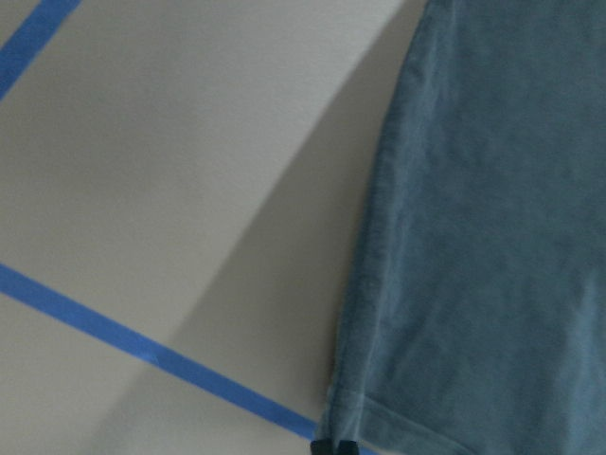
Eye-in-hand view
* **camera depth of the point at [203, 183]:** 20.3 centimeters.
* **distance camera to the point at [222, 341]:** 21.4 centimeters.
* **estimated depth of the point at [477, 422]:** 25.6 centimeters.
